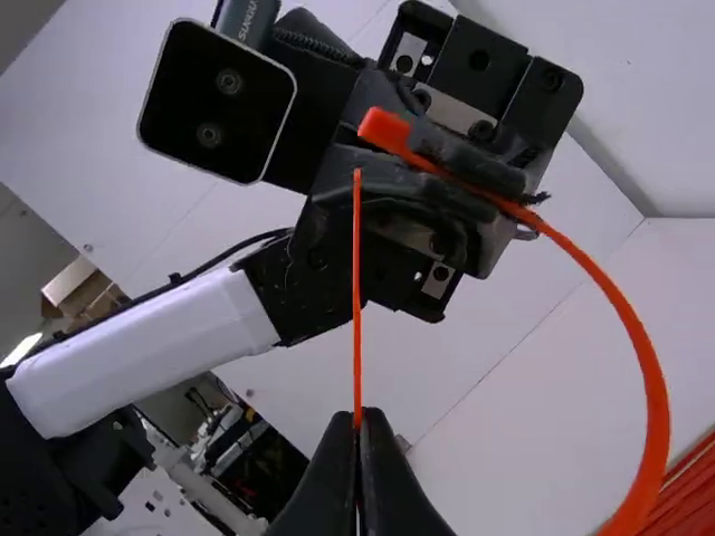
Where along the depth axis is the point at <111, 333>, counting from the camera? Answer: 269mm.
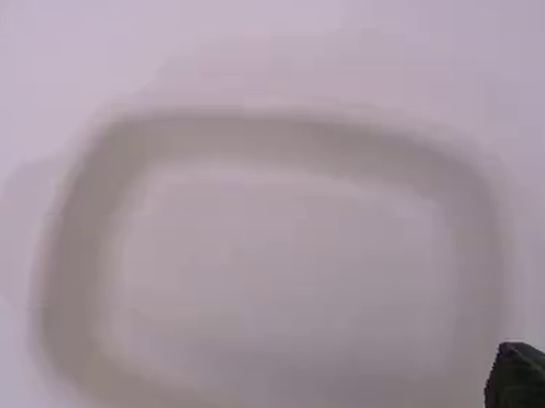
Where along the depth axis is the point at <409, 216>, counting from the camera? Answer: 257mm.
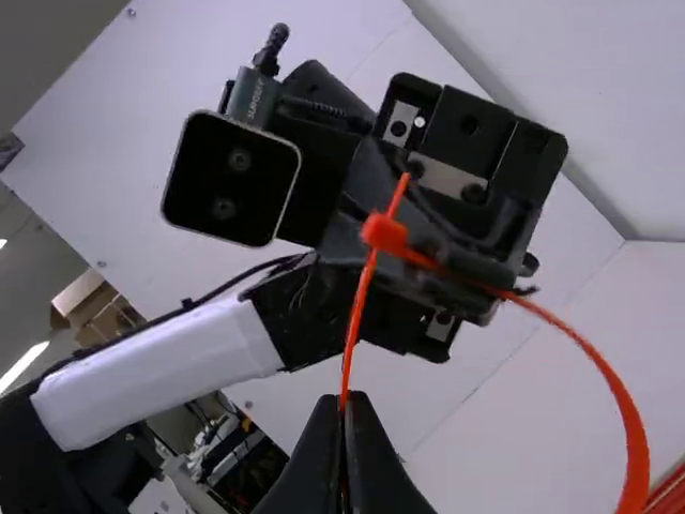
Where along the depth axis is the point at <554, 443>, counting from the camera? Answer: 570mm.
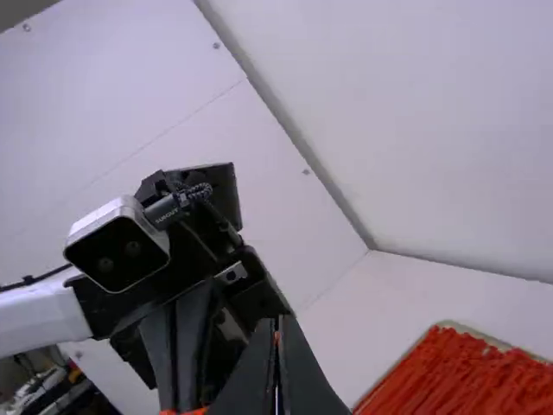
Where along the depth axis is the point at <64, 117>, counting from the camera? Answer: 787mm.
